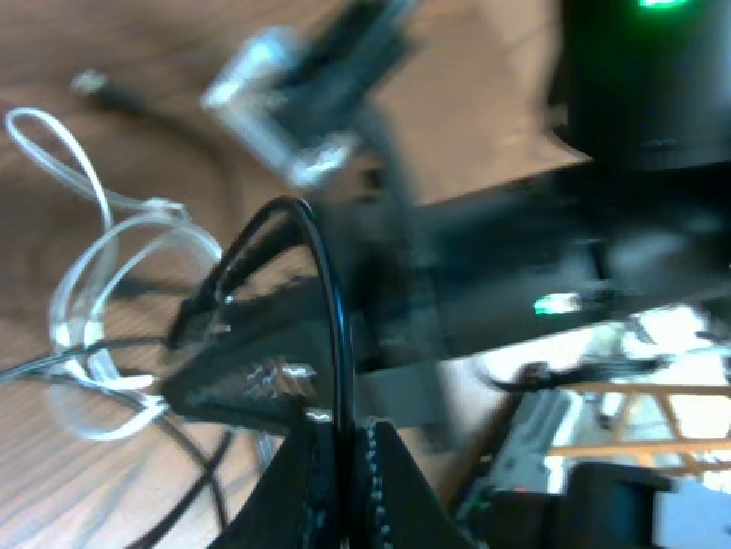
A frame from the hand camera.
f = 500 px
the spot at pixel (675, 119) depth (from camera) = 5 inches
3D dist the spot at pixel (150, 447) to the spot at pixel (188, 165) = 8 inches
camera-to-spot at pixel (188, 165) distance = 14 inches
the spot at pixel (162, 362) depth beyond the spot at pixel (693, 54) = 8 inches
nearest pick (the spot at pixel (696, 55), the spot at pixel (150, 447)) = the spot at pixel (696, 55)
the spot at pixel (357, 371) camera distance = 6 inches
